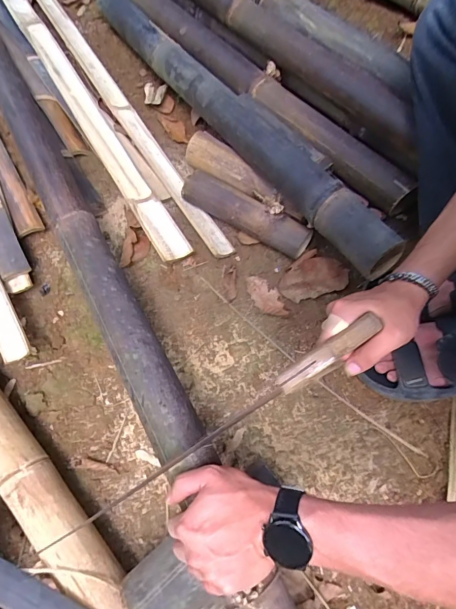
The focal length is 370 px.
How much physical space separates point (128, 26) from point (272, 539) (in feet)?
2.968

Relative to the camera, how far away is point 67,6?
2.982 feet

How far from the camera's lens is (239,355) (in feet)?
1.915

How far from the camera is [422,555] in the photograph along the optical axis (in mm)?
283

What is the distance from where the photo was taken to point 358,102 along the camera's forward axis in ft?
2.085

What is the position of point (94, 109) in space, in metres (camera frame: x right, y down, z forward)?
(-0.273, -0.398, 0.762)

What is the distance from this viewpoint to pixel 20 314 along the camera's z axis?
62.1 centimetres

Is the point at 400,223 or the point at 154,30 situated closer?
the point at 400,223

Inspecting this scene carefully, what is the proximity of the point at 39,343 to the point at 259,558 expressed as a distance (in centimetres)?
45.4

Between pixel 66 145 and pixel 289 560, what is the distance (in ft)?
2.450

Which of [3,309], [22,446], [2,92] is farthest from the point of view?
[2,92]

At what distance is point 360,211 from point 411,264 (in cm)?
14.0

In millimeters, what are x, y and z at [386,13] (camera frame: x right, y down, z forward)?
(346, -636, 818)

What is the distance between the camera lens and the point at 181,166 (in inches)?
29.10

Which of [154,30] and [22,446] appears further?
[154,30]

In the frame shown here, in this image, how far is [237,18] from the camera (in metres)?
0.718

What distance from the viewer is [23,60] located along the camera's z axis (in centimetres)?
78.3

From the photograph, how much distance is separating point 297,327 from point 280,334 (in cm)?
3.1

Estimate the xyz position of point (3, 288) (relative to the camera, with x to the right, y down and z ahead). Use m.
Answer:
(-0.341, -0.024, 0.568)

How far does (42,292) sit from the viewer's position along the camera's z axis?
630 mm

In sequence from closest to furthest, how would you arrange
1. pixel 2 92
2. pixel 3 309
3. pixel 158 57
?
pixel 3 309
pixel 2 92
pixel 158 57

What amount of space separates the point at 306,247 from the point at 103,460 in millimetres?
470

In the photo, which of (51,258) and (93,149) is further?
(93,149)
